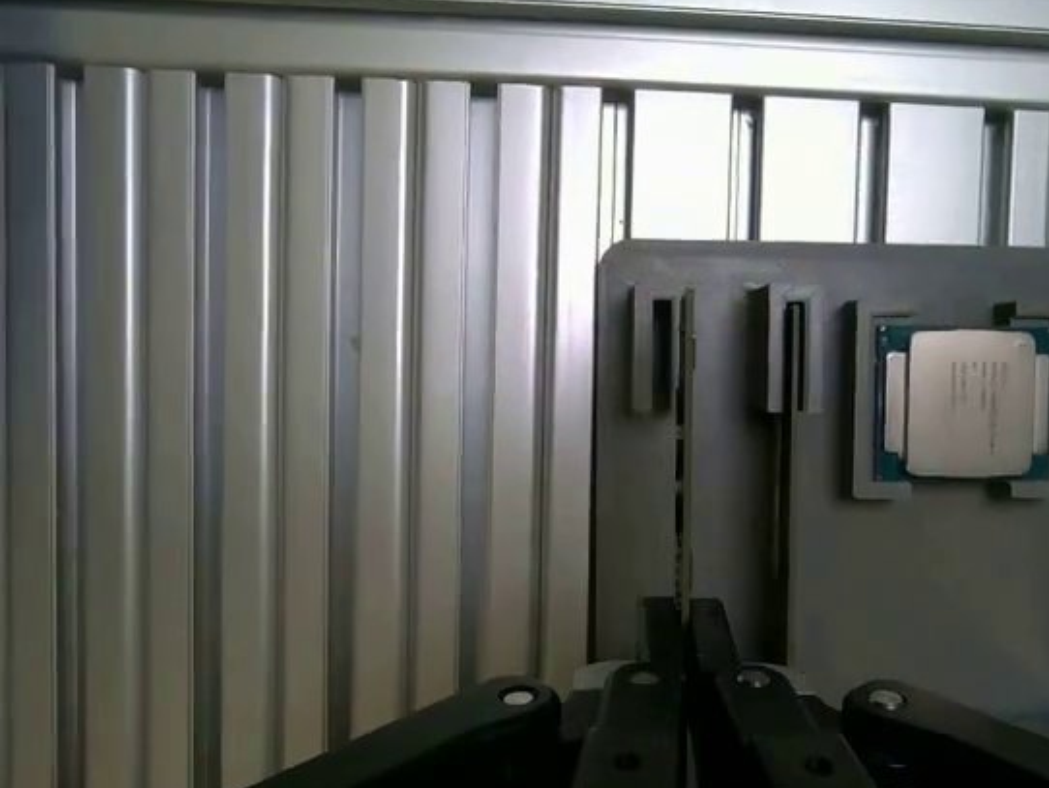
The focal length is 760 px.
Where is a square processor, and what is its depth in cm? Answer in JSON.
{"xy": [960, 392], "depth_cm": 21.6}
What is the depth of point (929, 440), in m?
0.22
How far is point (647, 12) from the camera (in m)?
0.23
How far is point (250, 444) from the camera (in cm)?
22.7
